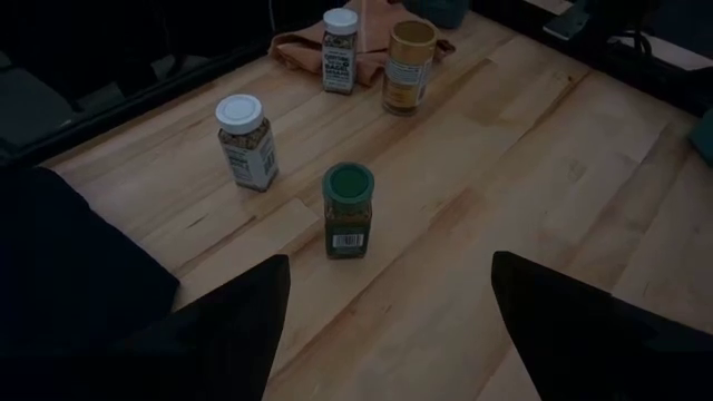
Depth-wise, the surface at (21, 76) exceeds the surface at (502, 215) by 140.3 cm.
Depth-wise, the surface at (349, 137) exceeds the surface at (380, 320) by 13.9 cm.
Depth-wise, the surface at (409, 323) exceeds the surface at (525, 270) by 26.3 cm.
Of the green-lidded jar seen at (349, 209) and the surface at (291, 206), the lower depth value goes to the green-lidded jar seen at (349, 209).
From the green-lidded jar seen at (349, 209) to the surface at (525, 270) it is 22.4 cm.
